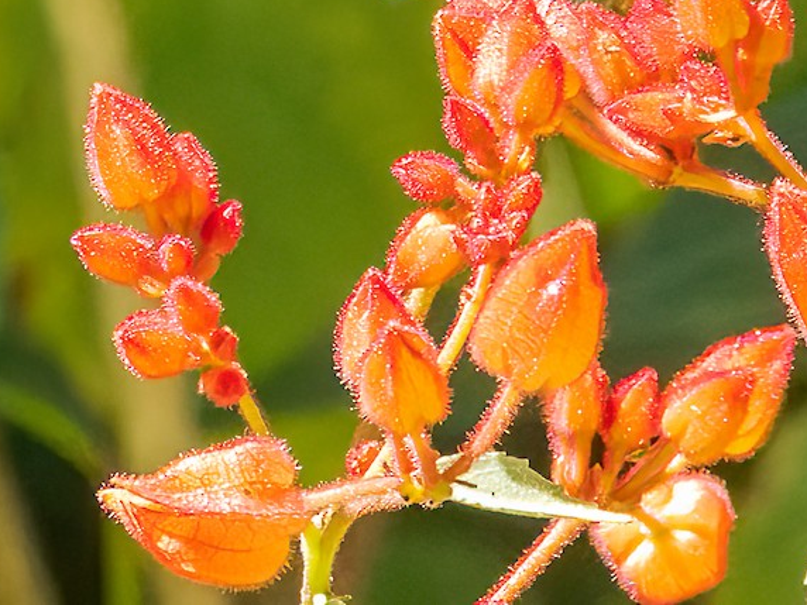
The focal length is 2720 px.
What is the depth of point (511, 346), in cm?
23.3
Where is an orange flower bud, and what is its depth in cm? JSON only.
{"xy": [216, 512], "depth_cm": 23.1}
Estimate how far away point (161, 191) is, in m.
0.252
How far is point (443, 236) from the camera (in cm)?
24.4
